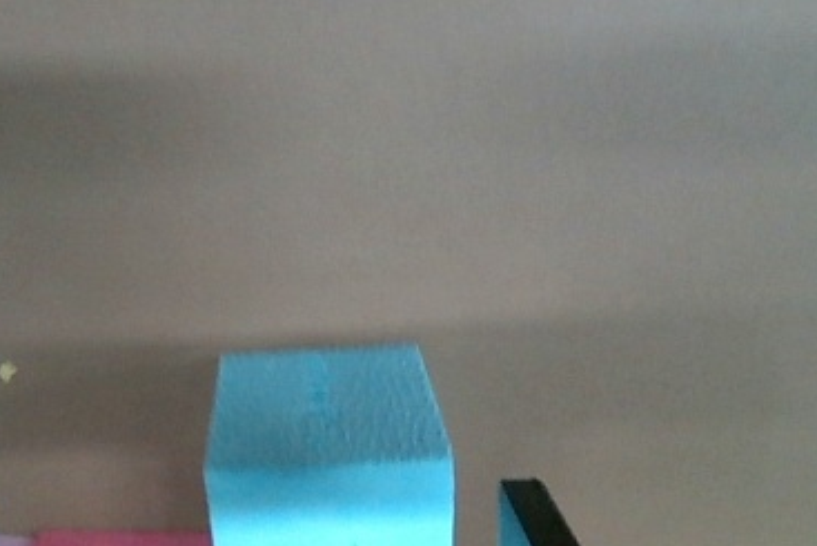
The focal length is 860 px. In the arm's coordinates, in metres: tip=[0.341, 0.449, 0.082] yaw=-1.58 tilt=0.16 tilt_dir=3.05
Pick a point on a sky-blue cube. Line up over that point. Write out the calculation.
Sky-blue cube: at (323, 502)
Where the gripper would land: (267, 312)
Offset right in the picture ≈ 0.014 m
Offset up in the picture ≈ -0.018 m
Picture right, in the arm's axes = (cos(yaw), sin(yaw)) = (cos(-1.58), sin(-1.58)) = (-0.009, -1.000)
Picture up, in the arm's axes = (-sin(yaw), cos(yaw)) = (1.000, -0.009)
Move = offset right × picture right + offset up × picture up = 0.014 × (-0.009, -1.000) + (-0.018) × (1.000, -0.009) = (-0.018, -0.014) m
Goal = tip + move = (0.341, 0.449) + (-0.018, -0.014) = (0.323, 0.435) m
Distance to move = √((-0.018)² + (-0.014)²) = 0.023 m
Lined up before the move (within 0.02 m)? 0.023 ≥ 0.02, so no
